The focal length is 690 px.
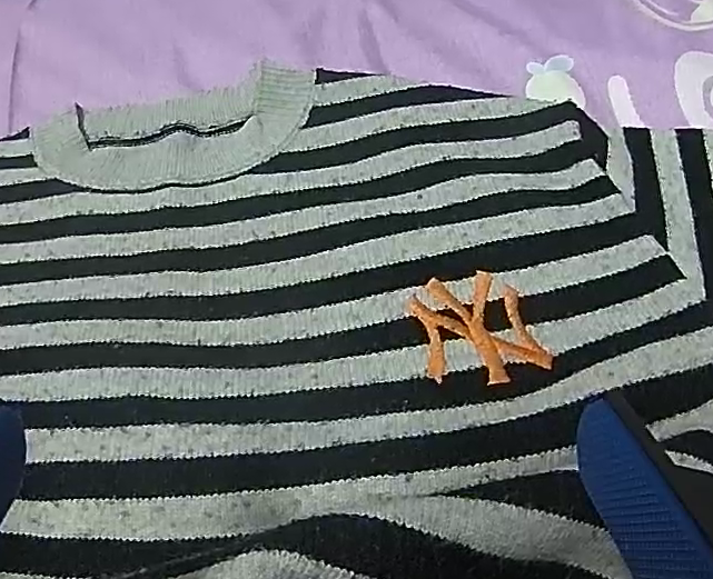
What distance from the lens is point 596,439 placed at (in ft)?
0.360

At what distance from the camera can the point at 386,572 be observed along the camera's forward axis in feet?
0.503

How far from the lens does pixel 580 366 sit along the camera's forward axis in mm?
227

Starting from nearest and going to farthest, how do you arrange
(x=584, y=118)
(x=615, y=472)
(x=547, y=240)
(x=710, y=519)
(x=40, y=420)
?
(x=710, y=519) < (x=615, y=472) < (x=40, y=420) < (x=547, y=240) < (x=584, y=118)

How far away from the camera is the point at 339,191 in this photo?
30.5 cm

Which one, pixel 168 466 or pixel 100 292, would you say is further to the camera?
pixel 100 292

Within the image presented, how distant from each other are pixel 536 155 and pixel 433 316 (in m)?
0.108

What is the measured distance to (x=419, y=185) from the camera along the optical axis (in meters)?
0.301

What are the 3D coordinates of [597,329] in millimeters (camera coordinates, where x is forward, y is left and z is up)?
(237, -87, -16)

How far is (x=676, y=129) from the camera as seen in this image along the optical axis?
0.319 m

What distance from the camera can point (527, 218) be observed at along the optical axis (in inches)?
10.90

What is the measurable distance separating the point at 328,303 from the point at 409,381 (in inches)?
1.97

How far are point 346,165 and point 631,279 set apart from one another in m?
0.141

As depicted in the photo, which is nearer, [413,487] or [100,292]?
[413,487]

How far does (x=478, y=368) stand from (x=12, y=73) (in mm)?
345

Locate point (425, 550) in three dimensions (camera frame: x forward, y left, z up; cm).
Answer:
(15.7, -1.7, -6.3)

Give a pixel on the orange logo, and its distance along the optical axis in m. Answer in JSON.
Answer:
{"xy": [479, 332], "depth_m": 0.242}

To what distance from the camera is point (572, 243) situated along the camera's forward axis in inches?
10.47
